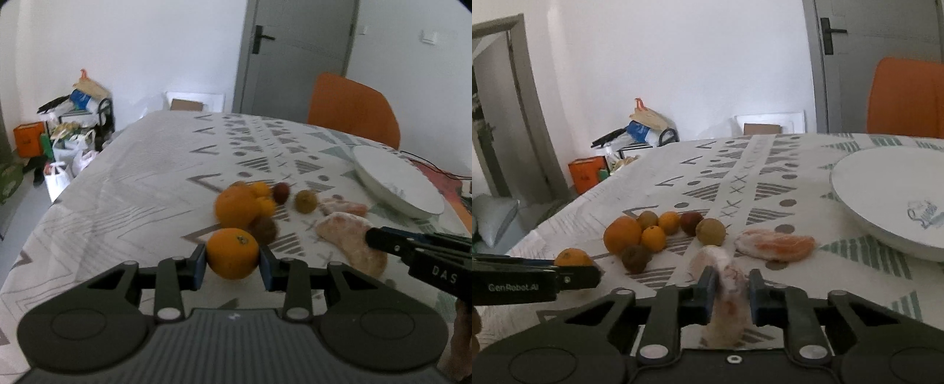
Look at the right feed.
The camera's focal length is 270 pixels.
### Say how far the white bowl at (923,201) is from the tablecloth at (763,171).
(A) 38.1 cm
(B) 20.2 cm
B

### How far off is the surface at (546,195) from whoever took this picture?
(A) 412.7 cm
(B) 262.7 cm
B

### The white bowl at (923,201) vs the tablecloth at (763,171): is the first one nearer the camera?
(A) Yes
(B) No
A

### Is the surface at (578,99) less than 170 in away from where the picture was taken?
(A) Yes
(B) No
A

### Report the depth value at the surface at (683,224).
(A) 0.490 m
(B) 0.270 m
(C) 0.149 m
B

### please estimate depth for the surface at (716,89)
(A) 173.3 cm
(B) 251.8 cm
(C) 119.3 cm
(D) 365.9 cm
A

